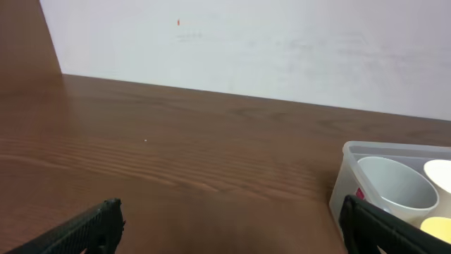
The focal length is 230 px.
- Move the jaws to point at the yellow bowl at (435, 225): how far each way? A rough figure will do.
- 182mm to the right, then 91mm down
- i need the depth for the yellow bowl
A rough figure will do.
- 197mm
